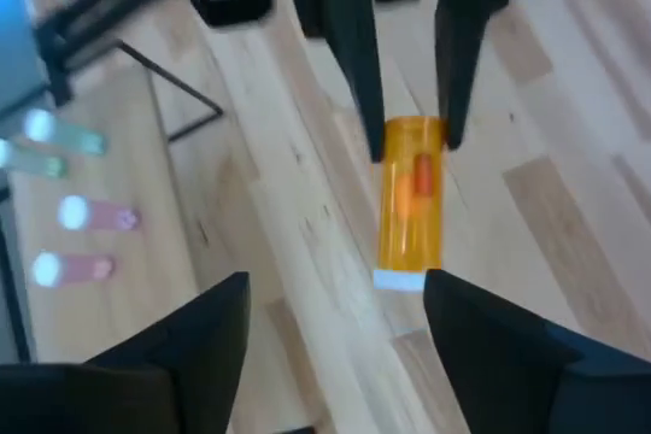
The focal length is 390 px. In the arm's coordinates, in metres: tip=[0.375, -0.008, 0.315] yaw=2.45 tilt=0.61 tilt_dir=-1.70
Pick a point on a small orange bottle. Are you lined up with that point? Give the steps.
Small orange bottle: pixel (410, 222)
Going straight down, the gripper lands at: (418, 283)
Error right in the image ≈ 0.018 m (measured in the arm's xy plane; from this camera angle, the point appears left of the landing spot)
Error up in the image ≈ 0.022 m
Image right, in the arm's axes = (cos(yaw), sin(yaw)) = (cos(2.45), sin(2.45)) = (-0.770, 0.638)
Image up, in the arm's axes = (-sin(yaw), cos(yaw)) = (-0.638, -0.770)
Move = error right × image right + error up × image up = 0.018 × (-0.770, 0.638) + 0.022 × (-0.638, -0.770) = (-0.028, -0.005) m
Target = tip + move = (0.375, -0.008) + (-0.028, -0.005) = (0.347, -0.013) m
Length of the move = √((-0.028)² + (-0.005)²) = 0.028 m
Lined up (within 0.02 m)? 0.028 ≥ 0.02, so no
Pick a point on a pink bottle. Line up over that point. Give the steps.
Pink bottle: pixel (86, 215)
Going straight down, the gripper lands at: (418, 283)
Error right in the image ≈ -0.232 m
Error up in the image ≈ 0.052 m
Image right, in the arm's axes = (cos(yaw), sin(yaw)) = (cos(2.45), sin(2.45)) = (-0.770, 0.638)
Image up, in the arm's axes = (-sin(yaw), cos(yaw)) = (-0.638, -0.770)
Move = error right × image right + error up × image up = -0.232 × (-0.770, 0.638) + 0.052 × (-0.638, -0.770) = (0.145, -0.188) m
Target = tip + move = (0.375, -0.008) + (0.145, -0.188) = (0.520, -0.196) m
Length of the move = √(0.145² + (-0.188)²) = 0.237 m
Lined up before the move (within 0.02 m)? 0.237 ≥ 0.02, so no
